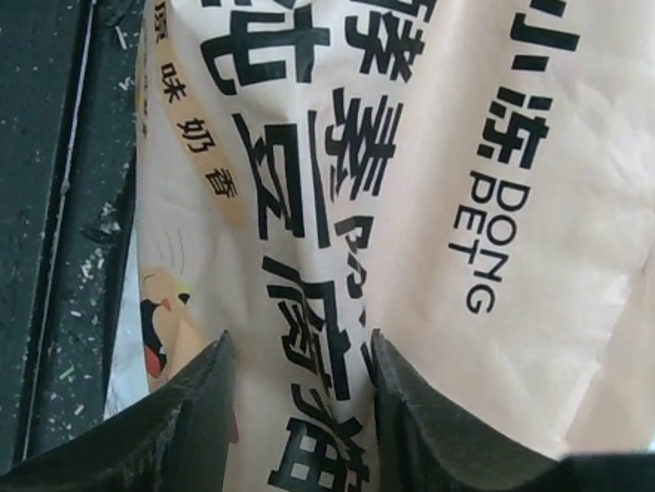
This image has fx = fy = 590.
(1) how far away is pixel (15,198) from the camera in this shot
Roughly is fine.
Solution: 26 cm
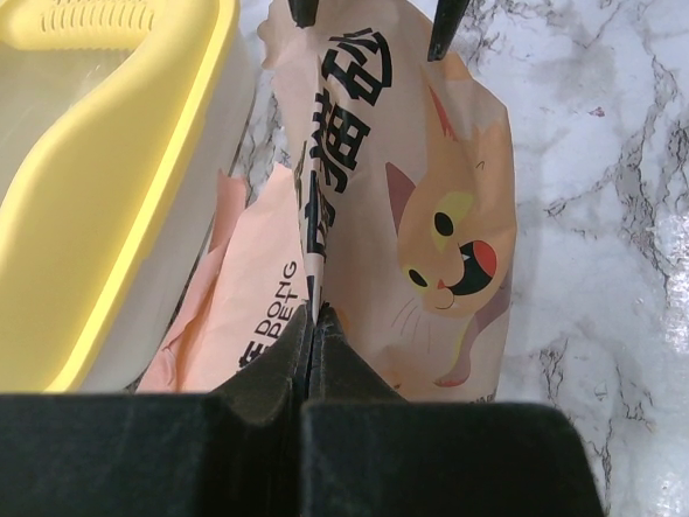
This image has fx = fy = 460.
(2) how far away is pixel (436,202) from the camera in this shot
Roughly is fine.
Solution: 18 cm
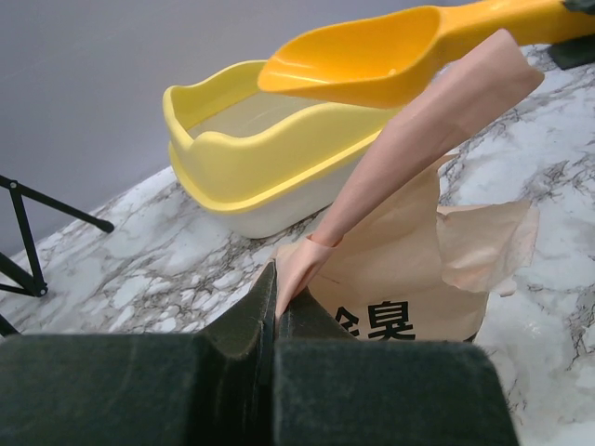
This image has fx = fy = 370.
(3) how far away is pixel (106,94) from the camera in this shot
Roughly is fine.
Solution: 59 cm
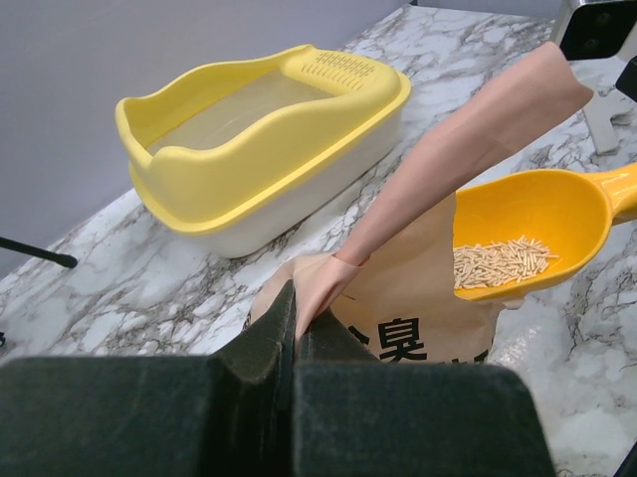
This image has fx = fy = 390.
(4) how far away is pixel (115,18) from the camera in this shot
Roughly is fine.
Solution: 56 cm
